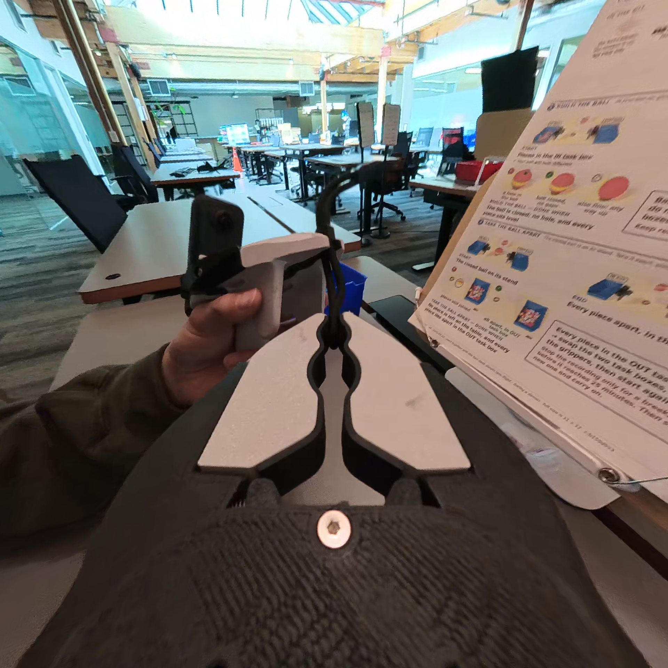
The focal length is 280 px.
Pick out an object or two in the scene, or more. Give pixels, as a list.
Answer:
- blue bin (349, 285)

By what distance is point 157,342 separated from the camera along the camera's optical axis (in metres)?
0.553

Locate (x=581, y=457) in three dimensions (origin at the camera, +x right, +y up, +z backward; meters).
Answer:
(0.203, -0.101, -0.230)

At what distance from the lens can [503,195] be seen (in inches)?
12.70

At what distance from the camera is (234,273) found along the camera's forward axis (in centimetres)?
17.9

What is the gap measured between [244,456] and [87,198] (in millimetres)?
1528

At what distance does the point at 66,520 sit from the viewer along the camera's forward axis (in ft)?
0.883

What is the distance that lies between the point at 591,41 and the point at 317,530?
0.486 meters

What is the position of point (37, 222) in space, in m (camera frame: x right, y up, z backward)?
(-4.537, 1.713, -4.292)

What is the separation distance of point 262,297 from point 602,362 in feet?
0.927

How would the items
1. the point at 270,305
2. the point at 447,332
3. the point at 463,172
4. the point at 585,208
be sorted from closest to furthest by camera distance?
the point at 270,305, the point at 585,208, the point at 447,332, the point at 463,172

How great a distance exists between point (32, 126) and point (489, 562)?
693.0cm

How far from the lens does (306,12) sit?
4872mm

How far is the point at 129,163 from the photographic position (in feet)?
8.306

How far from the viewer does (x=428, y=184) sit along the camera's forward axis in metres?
1.951

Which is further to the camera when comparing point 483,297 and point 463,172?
point 463,172

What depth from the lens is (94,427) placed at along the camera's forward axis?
0.801 ft

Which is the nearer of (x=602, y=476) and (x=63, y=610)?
(x=63, y=610)
